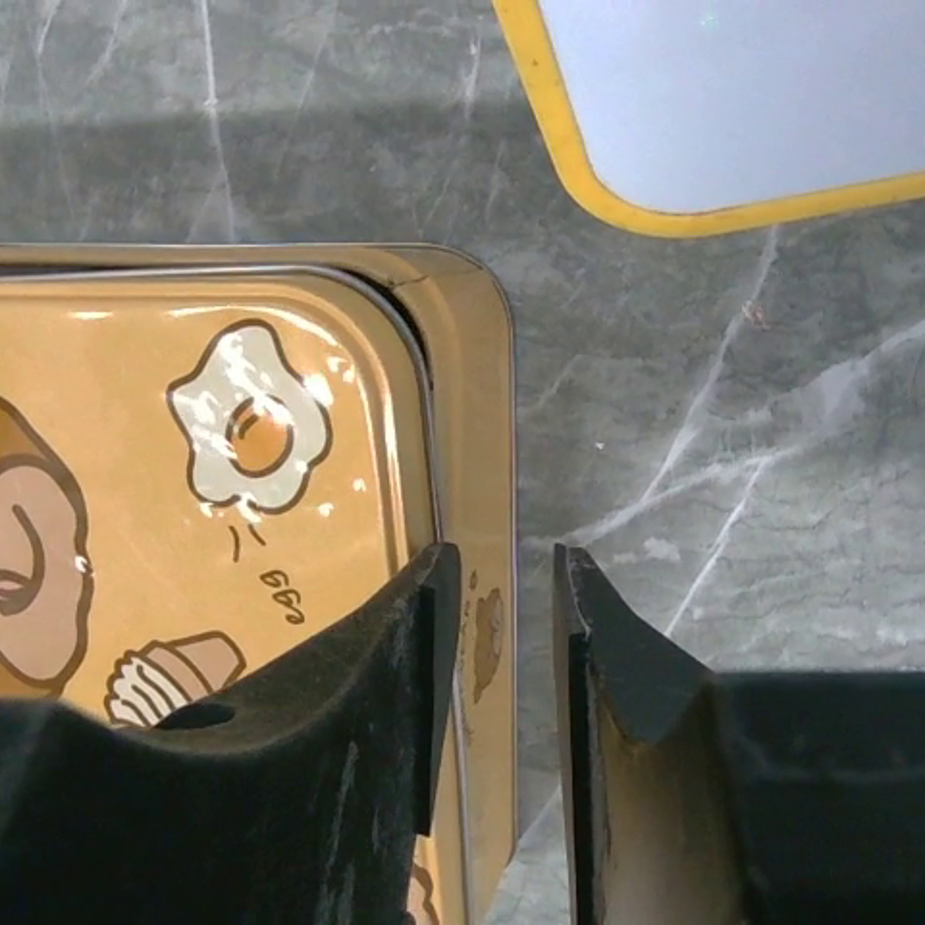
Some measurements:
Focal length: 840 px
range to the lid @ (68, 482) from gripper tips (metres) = 0.08
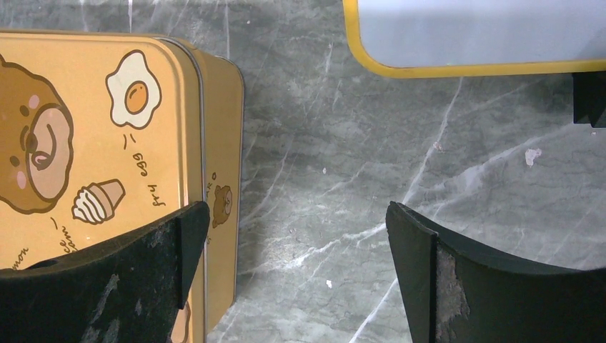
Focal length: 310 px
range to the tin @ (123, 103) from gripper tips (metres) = 0.09
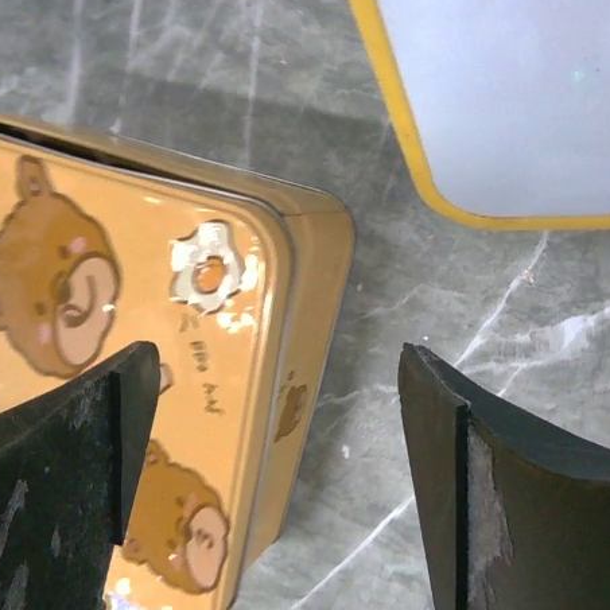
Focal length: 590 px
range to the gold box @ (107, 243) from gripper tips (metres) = 0.11
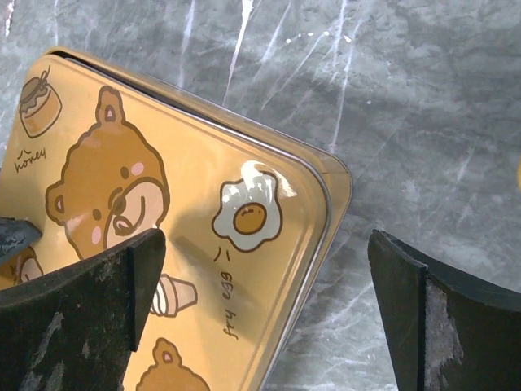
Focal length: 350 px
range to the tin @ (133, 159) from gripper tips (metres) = 0.07
